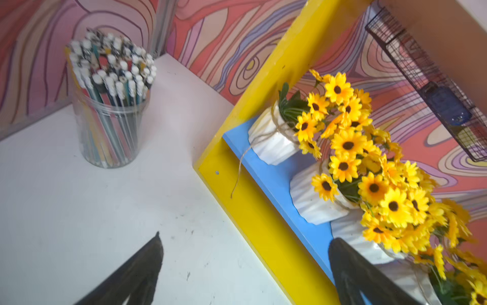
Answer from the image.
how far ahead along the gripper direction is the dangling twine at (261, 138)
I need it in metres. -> 0.187 metres ahead.
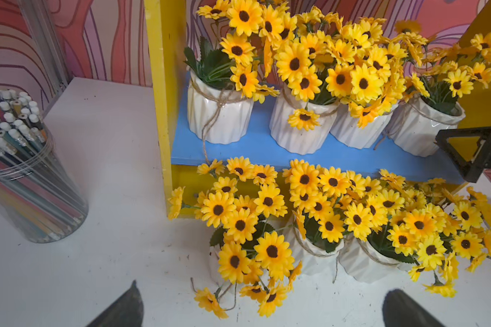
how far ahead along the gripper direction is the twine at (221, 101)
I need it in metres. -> 0.233 metres ahead.
